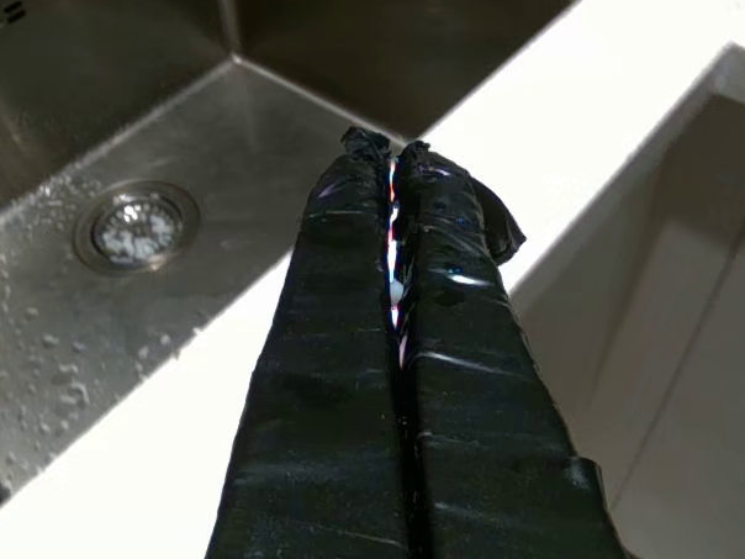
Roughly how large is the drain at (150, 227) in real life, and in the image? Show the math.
Physical size: about 11.4 cm
Edges: (75, 227), (196, 227)
Apparent size = 196 - 75 = 121 px
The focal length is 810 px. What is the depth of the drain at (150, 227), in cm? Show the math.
Depth = focal length * physical size / apparent size = 810 * 11.4 / 121 = 76.3 cm
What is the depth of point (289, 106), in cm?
83.5
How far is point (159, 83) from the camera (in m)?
0.839
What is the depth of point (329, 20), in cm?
77.2
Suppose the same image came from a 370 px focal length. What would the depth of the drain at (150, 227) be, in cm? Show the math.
Depth = focal length * physical size / apparent size = 370 * 11.4 / 121 = 34.9 cm
